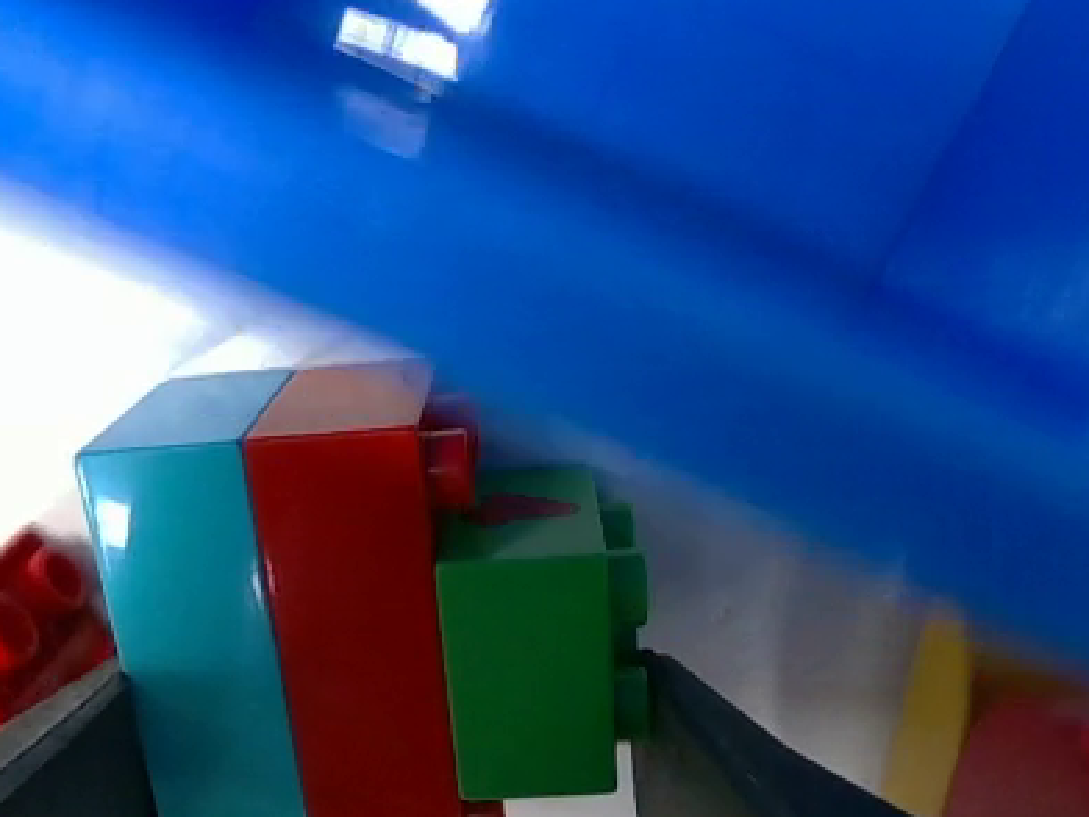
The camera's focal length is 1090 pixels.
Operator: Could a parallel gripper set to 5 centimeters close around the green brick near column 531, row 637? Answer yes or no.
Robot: Yes.
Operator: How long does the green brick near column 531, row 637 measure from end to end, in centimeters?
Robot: 3.9 centimeters.
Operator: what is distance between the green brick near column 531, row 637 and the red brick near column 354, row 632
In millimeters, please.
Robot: 19 millimeters.
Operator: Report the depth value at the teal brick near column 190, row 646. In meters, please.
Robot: 0.123 meters.
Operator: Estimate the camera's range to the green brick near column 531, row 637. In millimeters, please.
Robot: 118 millimeters.
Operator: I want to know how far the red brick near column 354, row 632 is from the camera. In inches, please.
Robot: 4.7 inches.
